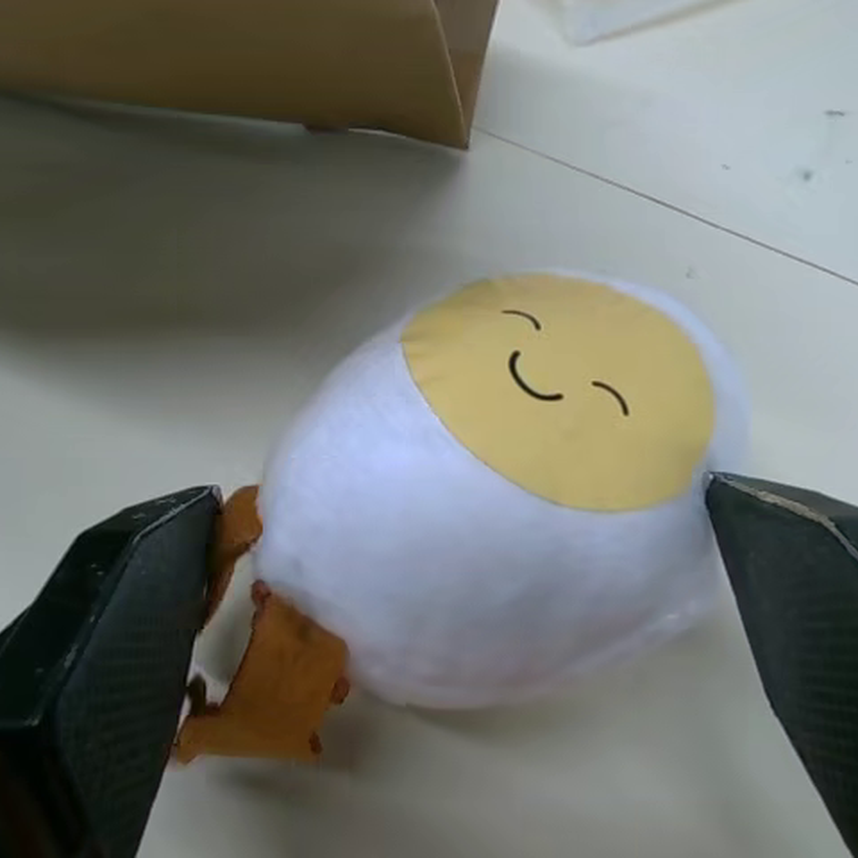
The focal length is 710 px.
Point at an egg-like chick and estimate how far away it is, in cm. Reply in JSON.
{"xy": [504, 503], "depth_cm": 9.4}
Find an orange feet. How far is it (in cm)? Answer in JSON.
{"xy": [272, 653], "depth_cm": 9.1}
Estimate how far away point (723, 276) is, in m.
0.18
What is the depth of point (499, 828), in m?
0.10
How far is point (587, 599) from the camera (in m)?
0.09
